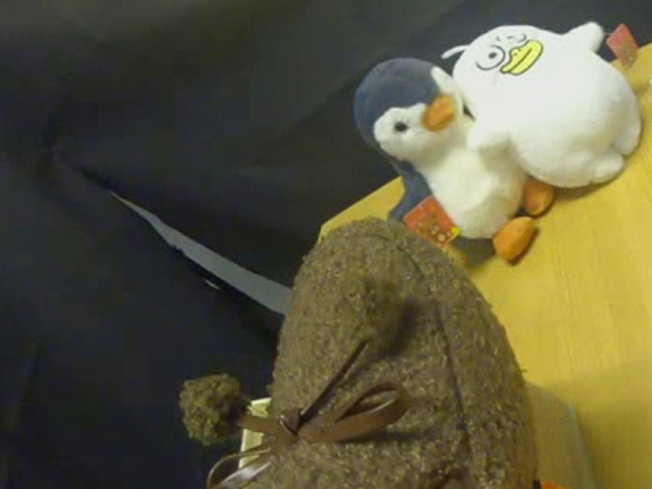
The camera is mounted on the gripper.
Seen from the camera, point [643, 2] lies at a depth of 562 millimeters.
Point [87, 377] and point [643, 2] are 1086 millimeters apart.
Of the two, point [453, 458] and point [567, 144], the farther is point [567, 144].
